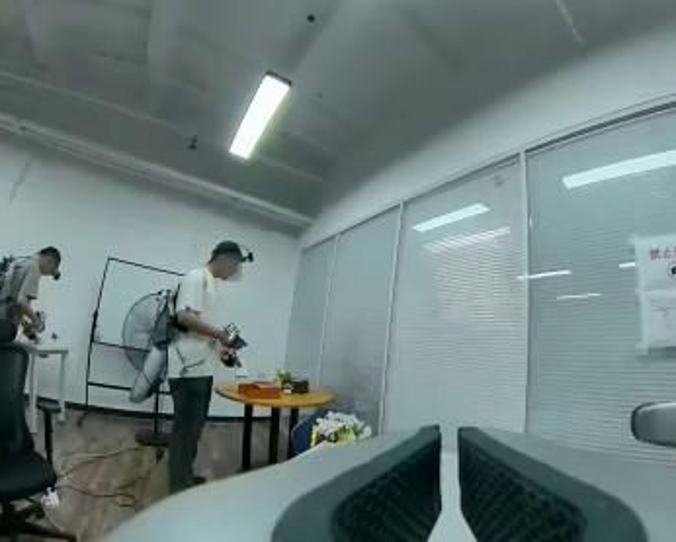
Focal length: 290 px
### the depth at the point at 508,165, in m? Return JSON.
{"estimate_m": 1.547}

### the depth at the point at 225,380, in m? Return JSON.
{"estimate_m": 4.032}

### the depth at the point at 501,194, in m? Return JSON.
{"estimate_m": 1.557}

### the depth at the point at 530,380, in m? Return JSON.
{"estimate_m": 1.165}

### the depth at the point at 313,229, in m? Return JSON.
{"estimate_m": 4.275}

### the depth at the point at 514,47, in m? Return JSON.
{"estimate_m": 1.717}

